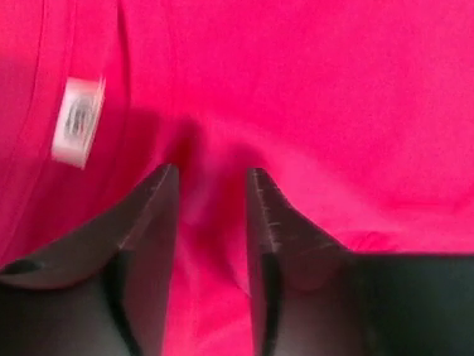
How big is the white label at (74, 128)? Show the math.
Physical size ≈ 3.2 cm
Edges: (65, 164), (88, 81)
Size in pixels = √((88 - 65)² + (164 - 81)²) = 86 px
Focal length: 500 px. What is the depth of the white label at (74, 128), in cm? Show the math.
Depth = focal length × physical size / size in pixels = 500 × 3.2 / 86 = 18.6 cm
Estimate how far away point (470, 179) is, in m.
0.306
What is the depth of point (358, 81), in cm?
24.9
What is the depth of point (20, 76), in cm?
17.7
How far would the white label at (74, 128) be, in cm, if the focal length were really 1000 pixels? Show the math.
Depth = focal length × physical size / size in pixels = 1000 × 3.2 / 86 = 37.2 cm
